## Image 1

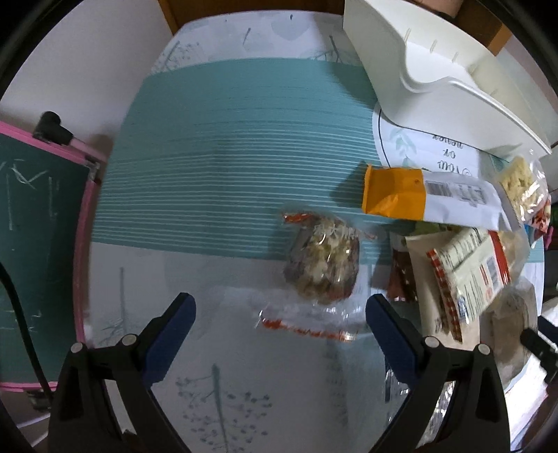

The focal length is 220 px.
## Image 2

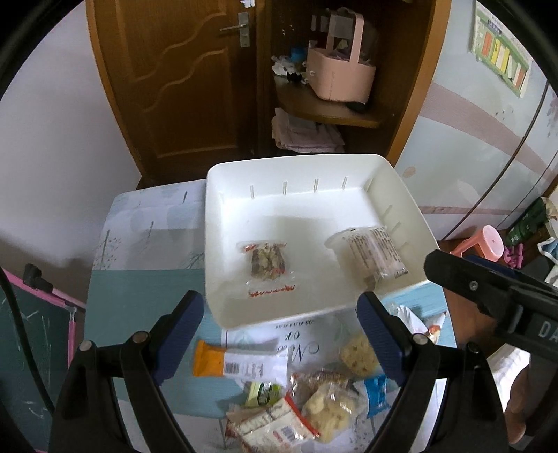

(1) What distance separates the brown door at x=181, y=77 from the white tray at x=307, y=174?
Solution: Somewhere around 93.7 centimeters.
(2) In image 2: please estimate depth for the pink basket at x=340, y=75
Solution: Looks like 46.8 centimeters.
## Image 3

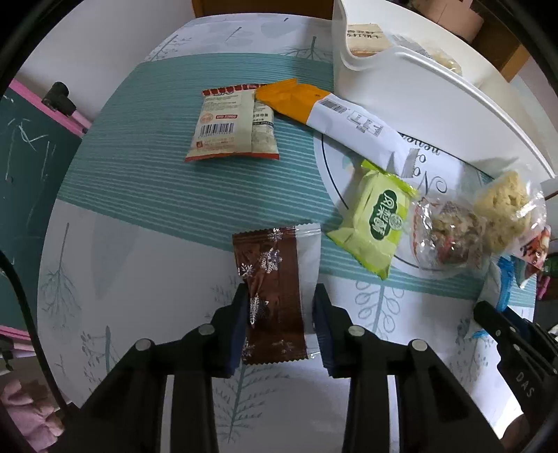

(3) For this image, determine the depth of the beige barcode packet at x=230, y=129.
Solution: Estimated at 13.7 centimeters.
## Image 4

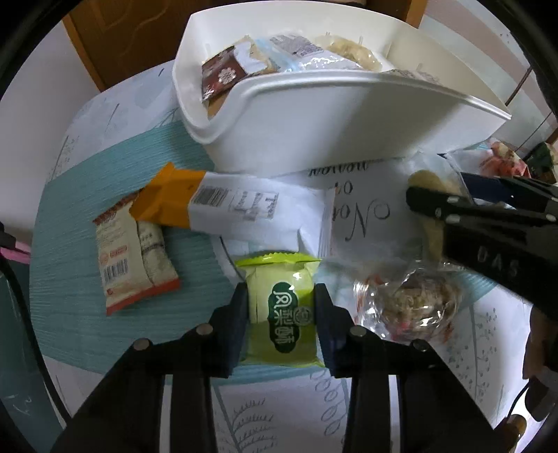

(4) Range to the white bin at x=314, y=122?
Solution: The white bin at x=314, y=122 sits about 10.1 centimeters away.
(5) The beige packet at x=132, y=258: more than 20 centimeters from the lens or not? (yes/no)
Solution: No
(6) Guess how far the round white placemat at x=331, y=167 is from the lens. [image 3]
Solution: The round white placemat at x=331, y=167 sits about 14.5 centimeters away.
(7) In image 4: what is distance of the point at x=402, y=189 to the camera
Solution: That's 14.9 centimeters.
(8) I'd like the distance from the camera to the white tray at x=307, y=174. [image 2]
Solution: 36.1 centimeters.
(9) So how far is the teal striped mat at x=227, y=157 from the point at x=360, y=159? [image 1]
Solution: Close to 10.8 centimeters.
